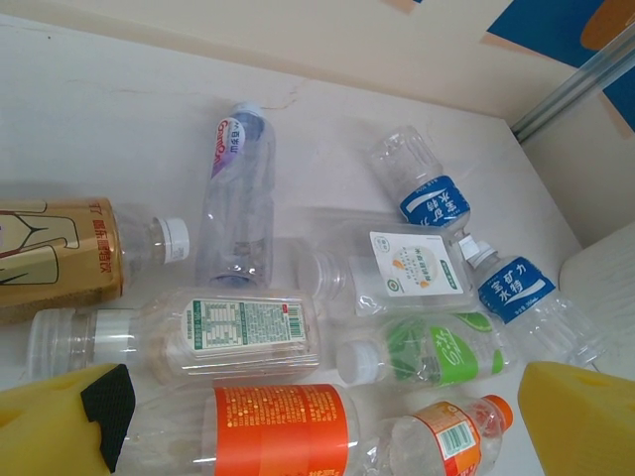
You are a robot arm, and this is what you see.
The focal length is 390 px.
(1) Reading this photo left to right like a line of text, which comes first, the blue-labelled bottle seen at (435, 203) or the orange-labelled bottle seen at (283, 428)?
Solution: the orange-labelled bottle
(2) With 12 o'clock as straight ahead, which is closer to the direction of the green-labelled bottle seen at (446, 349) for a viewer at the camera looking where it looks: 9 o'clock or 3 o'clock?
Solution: 3 o'clock
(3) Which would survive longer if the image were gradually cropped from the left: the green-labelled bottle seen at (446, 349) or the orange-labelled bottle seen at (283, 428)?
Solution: the green-labelled bottle
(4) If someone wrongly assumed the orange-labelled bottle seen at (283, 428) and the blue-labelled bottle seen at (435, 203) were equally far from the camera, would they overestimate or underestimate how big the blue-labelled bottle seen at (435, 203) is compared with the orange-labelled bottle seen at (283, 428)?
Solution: underestimate
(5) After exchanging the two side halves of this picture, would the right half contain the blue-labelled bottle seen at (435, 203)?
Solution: no
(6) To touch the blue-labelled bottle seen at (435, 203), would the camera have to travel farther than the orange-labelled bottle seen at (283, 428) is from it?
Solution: yes
